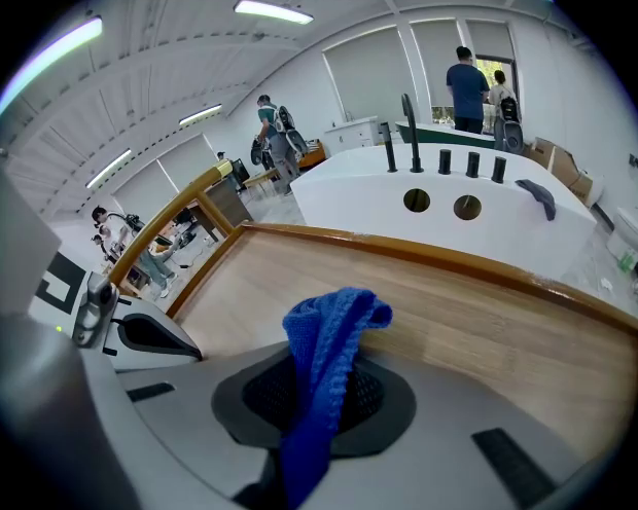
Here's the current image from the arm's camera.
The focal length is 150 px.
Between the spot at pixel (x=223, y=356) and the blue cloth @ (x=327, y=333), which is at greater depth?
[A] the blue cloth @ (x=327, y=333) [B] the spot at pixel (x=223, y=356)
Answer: B
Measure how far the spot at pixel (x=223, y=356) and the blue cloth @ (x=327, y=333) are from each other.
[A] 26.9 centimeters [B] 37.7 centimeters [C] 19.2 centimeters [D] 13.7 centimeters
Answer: D
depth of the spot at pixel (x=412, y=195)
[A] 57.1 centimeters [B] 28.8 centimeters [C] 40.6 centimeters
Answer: A
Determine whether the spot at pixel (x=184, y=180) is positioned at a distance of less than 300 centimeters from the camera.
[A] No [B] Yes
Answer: A
